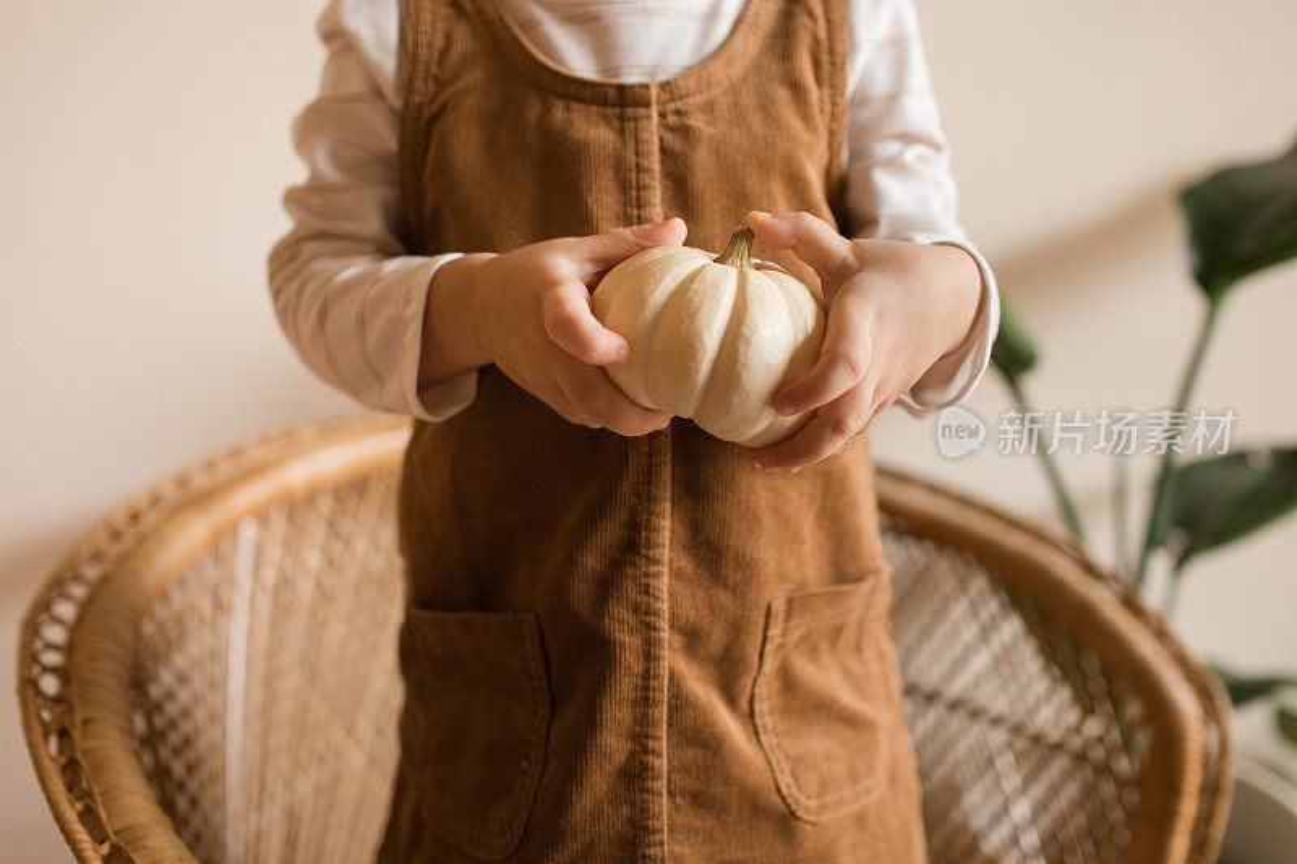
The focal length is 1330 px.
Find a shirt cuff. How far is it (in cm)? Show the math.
Position in the image: (963, 355)
Edges: (931, 412), (989, 268)
Span in the image = √((989 − 931)² + (412 − 268)²) = 155 px
Physical span ≈ 5.6 cm
Distance = focal length × physical span ÷ span in the image = 1330 × 5.6 ÷ 155 = 48.1 cm
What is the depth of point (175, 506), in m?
0.68
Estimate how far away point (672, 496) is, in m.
0.49
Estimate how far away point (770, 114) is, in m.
0.49
